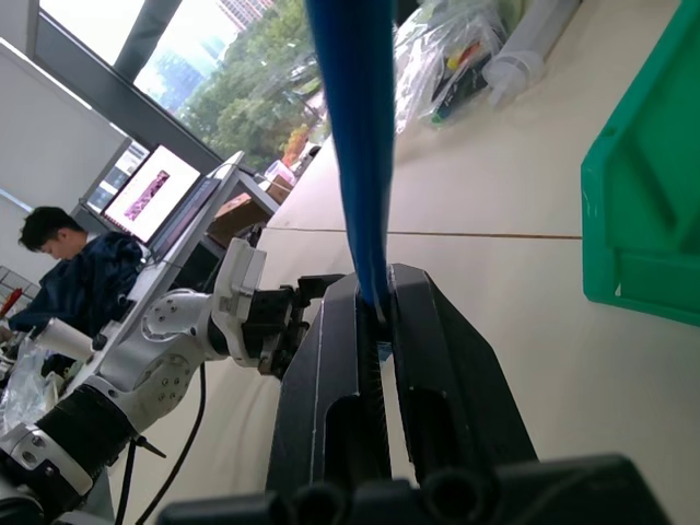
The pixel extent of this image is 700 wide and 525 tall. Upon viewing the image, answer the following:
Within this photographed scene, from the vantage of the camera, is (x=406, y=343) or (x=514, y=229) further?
(x=514, y=229)

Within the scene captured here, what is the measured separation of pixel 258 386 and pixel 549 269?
0.931 ft

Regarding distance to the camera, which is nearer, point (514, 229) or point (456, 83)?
point (514, 229)

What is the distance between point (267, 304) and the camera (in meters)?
0.345

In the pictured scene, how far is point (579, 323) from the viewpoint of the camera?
0.721ft

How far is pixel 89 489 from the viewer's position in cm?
29.4

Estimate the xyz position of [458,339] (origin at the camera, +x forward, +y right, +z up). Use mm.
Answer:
(70, 18, -13)

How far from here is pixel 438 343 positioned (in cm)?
6.8

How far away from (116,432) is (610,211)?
1.137 feet

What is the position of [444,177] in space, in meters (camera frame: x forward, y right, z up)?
(0.417, 0.096, 0.081)

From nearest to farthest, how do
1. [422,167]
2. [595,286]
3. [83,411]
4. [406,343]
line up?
1. [406,343]
2. [595,286]
3. [83,411]
4. [422,167]

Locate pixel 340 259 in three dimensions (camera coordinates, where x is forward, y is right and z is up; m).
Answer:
(0.484, -0.004, 0.002)

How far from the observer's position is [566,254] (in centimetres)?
25.7

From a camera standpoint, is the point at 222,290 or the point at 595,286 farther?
the point at 222,290

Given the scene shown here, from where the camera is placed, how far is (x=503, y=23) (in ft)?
1.653

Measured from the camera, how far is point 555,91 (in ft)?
1.272

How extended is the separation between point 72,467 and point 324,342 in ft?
1.012

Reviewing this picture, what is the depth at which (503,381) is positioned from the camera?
66 mm

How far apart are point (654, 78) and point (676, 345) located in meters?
0.117

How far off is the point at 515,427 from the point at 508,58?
43.0cm

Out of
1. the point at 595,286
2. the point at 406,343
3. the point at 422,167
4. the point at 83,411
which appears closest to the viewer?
the point at 406,343

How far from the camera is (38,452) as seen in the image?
283 mm

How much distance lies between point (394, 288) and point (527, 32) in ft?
1.527
